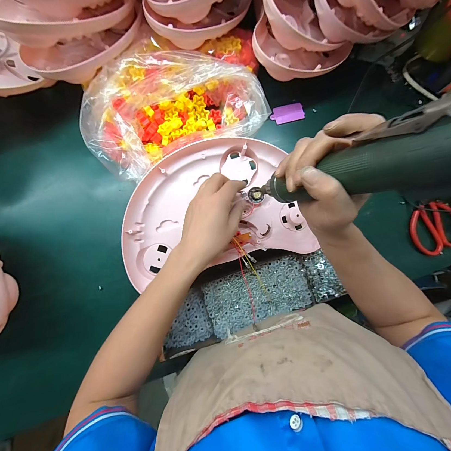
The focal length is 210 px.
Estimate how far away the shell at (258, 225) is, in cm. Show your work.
Edges: (121, 251), (299, 209)
Real size ≈ 31.5 cm
Size in the image = √((299 − 121)² + (251 − 209)²) = 183 px
Distance from the camera = focal length × real size ÷ size in the image = 210 × 31.5 ÷ 183 = 36.1 cm
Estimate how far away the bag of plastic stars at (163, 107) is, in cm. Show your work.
Edges: (79, 113), (270, 113)
Real size ≈ 33.3 cm
Size in the image = 270 − 79 = 191 px
Distance from the camera = focal length × real size ÷ size in the image = 210 × 33.3 ÷ 191 = 36.6 cm
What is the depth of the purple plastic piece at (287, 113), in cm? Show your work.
Edges: (269, 118), (303, 110)
Real size ≈ 7.0 cm
Size in the image = √((303 − 269)² + (118 − 110)²) = 35 px
Distance from the camera = focal length × real size ÷ size in the image = 210 × 7.0 ÷ 35 = 42.0 cm
